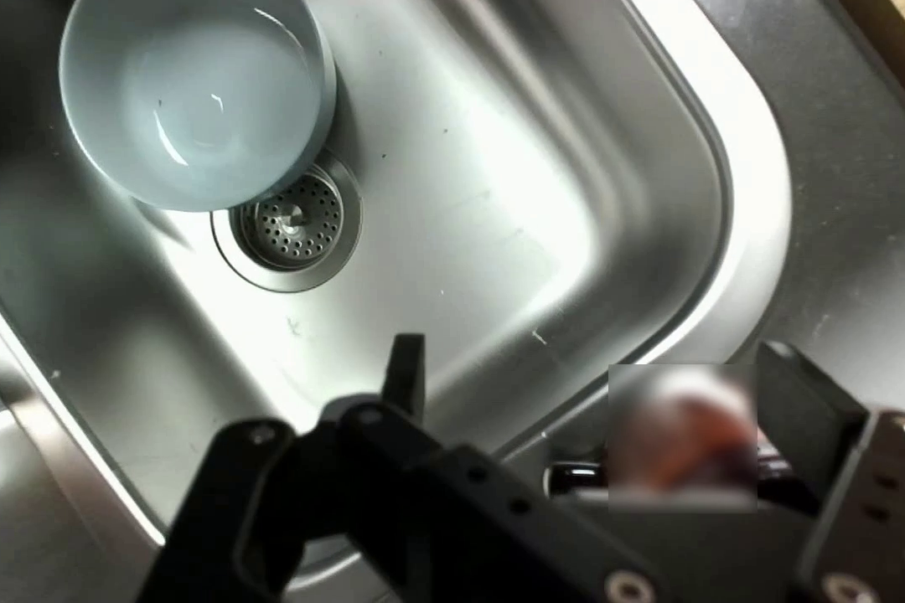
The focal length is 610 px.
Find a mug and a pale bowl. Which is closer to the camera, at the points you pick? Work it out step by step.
Mug: pixel (577, 478), depth ≈ 27.6 cm
Pale bowl: pixel (198, 100), depth ≈ 46.2 cm
Depths: 27.6 < 46.2
Answer: mug
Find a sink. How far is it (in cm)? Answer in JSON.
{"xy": [457, 210], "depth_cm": 44.3}
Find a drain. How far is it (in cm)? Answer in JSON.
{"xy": [294, 219], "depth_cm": 46.1}
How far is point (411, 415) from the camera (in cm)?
12.9
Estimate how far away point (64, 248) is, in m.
0.429
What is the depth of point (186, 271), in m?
0.474
